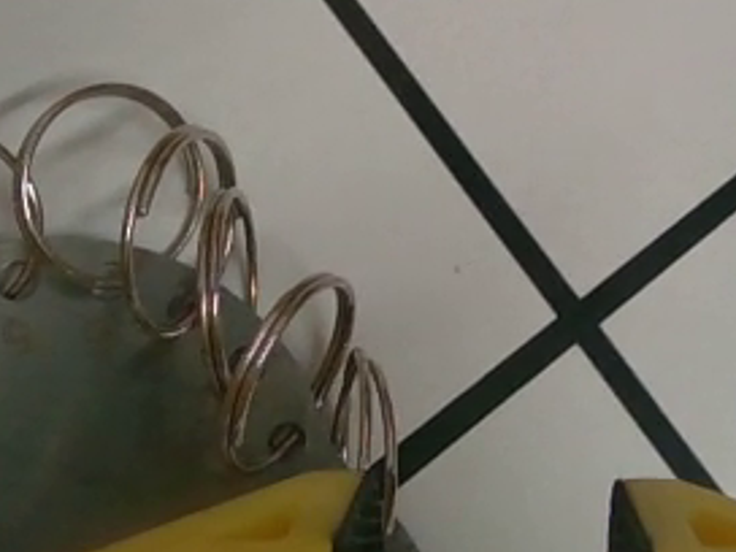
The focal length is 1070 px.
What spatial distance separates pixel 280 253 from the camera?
131mm

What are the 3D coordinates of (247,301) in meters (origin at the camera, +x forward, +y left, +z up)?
(0.129, 0.014, -0.003)

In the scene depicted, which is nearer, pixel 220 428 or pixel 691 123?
pixel 220 428

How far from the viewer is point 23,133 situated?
5.06 inches

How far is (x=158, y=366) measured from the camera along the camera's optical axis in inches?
4.90

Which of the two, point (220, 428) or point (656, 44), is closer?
point (220, 428)

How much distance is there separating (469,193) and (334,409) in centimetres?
3.2

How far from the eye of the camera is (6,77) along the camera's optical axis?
0.129 m

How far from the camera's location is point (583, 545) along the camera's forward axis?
130 mm

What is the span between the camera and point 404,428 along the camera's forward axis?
0.129 meters

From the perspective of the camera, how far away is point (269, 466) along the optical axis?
0.407 ft

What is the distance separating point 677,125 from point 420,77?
3.7 cm

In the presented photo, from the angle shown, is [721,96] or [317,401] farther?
[721,96]

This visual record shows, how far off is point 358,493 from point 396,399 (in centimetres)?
4.0

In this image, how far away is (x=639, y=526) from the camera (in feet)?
0.270

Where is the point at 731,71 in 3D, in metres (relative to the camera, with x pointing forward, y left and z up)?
(0.149, -0.053, 0.029)

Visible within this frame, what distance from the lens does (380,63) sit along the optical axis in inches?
5.46

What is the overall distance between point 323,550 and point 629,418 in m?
0.066

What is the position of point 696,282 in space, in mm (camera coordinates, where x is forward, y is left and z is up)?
(140, -44, -1)

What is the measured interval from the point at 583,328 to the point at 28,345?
66 mm

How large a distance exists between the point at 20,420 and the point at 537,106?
0.073 metres
